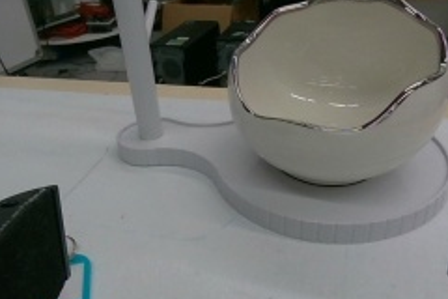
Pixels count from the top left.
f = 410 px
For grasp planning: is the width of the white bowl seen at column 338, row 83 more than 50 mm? Yep
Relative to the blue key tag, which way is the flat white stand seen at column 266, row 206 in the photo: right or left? Right
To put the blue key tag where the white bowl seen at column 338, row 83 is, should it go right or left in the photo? Right
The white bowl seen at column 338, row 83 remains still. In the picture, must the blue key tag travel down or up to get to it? Up
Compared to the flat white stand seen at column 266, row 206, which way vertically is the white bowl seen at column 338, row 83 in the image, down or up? Up
